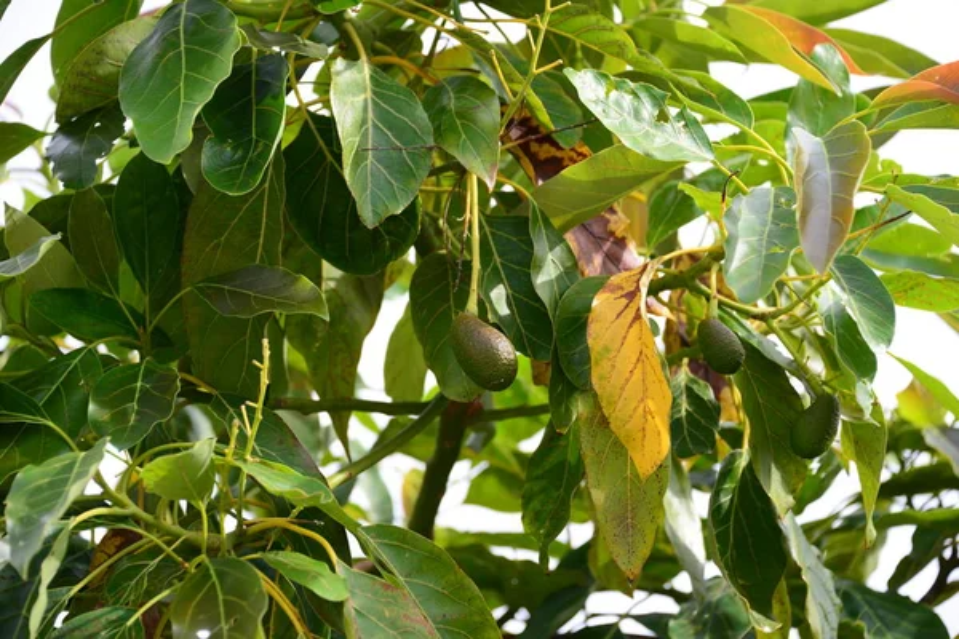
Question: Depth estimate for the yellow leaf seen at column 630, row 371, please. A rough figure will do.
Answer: 6 feet

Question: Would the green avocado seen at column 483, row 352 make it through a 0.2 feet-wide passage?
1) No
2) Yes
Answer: 2

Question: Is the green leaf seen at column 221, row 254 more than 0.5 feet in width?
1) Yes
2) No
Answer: 2

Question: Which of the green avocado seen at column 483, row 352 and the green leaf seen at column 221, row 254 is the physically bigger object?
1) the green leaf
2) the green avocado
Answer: 1

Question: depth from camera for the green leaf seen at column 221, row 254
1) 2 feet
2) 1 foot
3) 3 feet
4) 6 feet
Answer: 4

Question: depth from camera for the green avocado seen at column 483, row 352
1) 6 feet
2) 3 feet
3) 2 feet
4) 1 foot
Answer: 1

